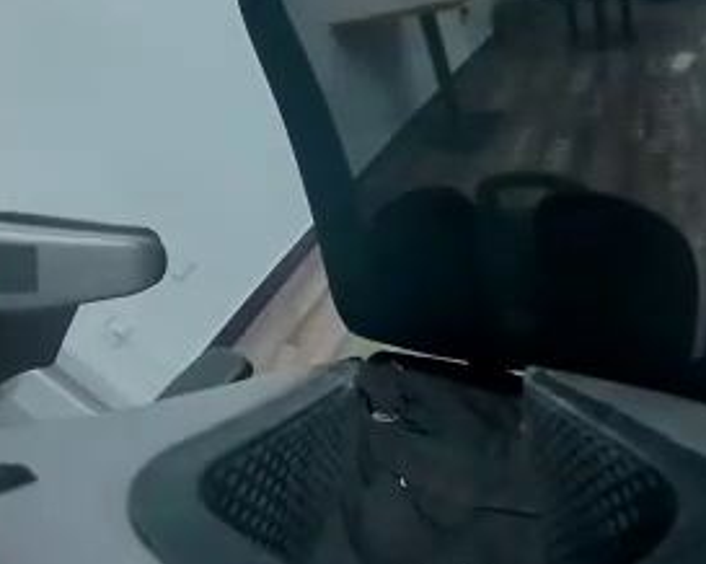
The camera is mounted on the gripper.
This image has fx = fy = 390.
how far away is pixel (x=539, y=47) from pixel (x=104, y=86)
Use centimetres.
108.7
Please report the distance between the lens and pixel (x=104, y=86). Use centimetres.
88.7
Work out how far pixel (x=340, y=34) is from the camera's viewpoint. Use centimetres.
31.2
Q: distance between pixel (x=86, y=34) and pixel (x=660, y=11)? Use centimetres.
119.3
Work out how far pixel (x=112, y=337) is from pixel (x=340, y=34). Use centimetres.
107.4
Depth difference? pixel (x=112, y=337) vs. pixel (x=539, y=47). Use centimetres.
84.4
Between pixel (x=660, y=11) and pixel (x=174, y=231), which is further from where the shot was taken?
pixel (x=174, y=231)
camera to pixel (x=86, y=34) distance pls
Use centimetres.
80.7
